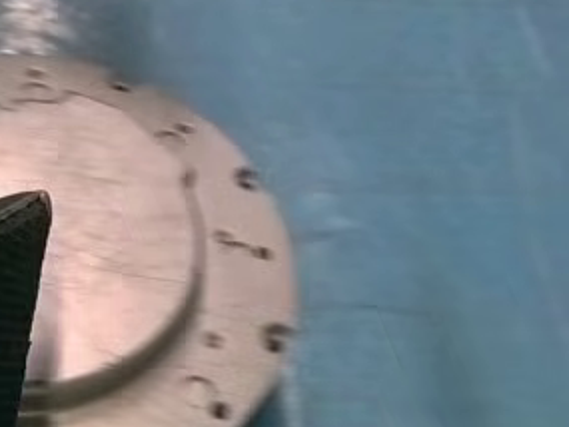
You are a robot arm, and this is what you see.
Query: Estimate the distance between the camera and pixel (382, 68). Tell me briefly.
Result: Depth: 249 millimeters.
Query: Need depth of pixel (568, 156) from the camera. Answer in a sentence.
Result: That's 247 millimeters.
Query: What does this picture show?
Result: It shows a round, pale metallic disc with a raised centre and small holes around its rim, resting on a blue surface.
Query: Let me know the depth of the lid near (120, 286). Tell me briefly.
Result: Close to 133 millimeters.
Query: Please report the distance between the lens and pixel (6, 290). Answer in a sentence.
Result: That's 86 millimeters.
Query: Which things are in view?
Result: A round metallic part, a dark gripper finger and a blue surface are in view.
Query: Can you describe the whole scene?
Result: A round, pale metallic part with a raised centre and holes and marks around its rim sits at the left, partly cut off by the edge of the photo. A dark, pointed gripper finger reaches in over it at the left edge. The rest of the view is a scuffed blue surface, and the image is slightly blurry.
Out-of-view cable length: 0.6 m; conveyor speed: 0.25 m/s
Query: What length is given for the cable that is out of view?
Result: The cable's length is given as 0.6 m.
